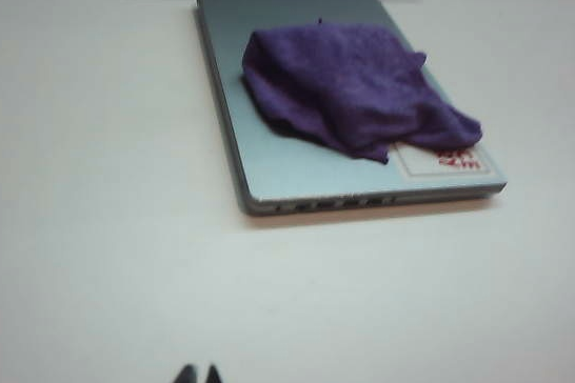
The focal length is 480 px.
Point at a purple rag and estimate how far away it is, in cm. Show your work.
Position in the image: (341, 83)
Edges: (250, 41), (478, 139)
Size in pixels = sqrt((478 - 250)**2 + (139 - 41)**2) = 248 px
True size ~ 22.2 cm
Distance = focal length * true size / size in pixels = 480 * 22.2 / 248 = 43.0 cm
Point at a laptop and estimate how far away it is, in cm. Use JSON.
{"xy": [288, 173], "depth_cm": 38.8}
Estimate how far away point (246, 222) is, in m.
0.375
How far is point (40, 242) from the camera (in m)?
0.342
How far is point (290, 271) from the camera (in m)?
0.350
